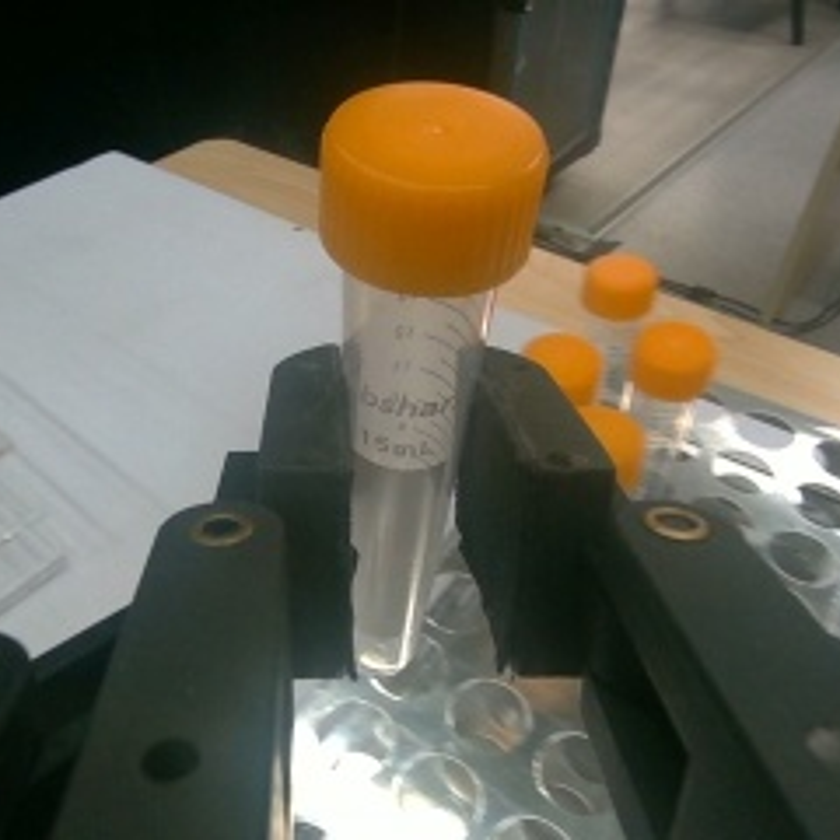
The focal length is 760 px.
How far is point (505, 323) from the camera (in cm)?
42.1
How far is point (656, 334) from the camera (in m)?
0.199
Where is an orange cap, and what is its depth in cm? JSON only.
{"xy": [435, 155], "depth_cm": 5.9}
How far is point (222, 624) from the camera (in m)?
0.060
